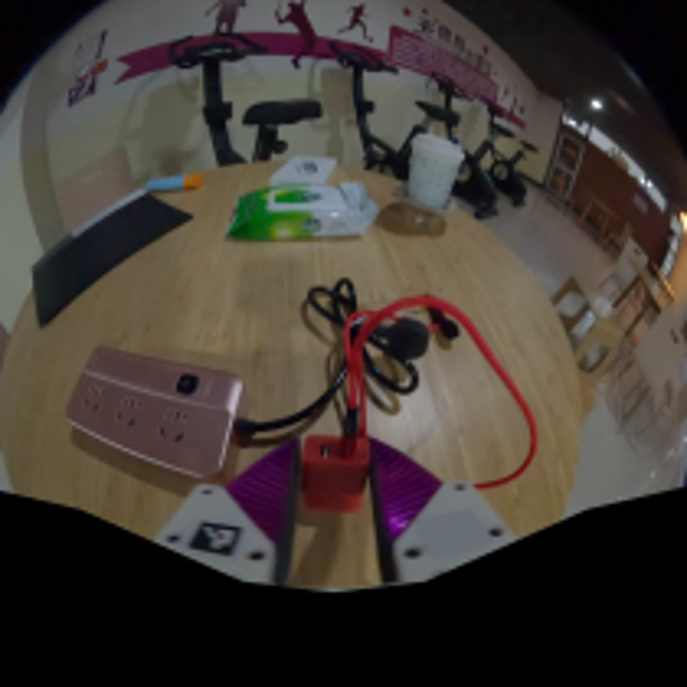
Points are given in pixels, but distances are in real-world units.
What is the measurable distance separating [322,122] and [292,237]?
84.62 inches

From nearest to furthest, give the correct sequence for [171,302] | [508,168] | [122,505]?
[122,505] < [171,302] < [508,168]

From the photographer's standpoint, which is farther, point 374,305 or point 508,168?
point 508,168

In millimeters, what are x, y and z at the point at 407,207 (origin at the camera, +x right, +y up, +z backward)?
(105, 219, -420)

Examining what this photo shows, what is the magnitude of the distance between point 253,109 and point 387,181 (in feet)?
1.903

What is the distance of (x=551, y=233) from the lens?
2839mm

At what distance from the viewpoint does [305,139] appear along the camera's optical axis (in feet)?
5.989

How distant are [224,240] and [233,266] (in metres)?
0.068

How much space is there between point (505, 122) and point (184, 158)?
512.6 centimetres

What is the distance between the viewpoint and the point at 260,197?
37.2 cm

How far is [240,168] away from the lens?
0.555m

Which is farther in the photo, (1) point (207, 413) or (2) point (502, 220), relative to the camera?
(2) point (502, 220)

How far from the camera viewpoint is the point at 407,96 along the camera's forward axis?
1960mm

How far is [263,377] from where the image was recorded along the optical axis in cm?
23.5

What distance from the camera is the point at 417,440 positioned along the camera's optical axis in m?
0.217

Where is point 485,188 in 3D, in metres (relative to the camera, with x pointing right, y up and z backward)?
(1.434, 1.522, -2.273)

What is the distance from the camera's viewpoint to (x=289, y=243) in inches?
14.25

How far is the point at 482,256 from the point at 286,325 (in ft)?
1.118

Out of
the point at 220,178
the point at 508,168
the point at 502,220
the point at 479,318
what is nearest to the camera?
the point at 479,318

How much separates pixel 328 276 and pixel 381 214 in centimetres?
20.6

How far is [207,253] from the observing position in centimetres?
33.3

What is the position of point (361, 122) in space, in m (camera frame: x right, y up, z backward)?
(0.144, 1.558, -1.575)

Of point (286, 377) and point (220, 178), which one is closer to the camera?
point (286, 377)
